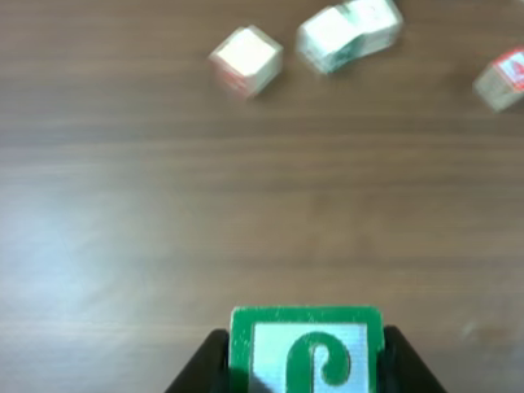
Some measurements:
Q: In a photo editor, should I drag the red-faced cube at (515, 73) right or left to bring it horizontally closer to the green-faced cube at (330, 39)?
1. right
2. left
A: 2
Q: With sorted(objs, key=lambda o: -o.x), would the red-faced cube at (515, 73) appear before or after a detection at the image's centre column?
1. after
2. before
A: 2
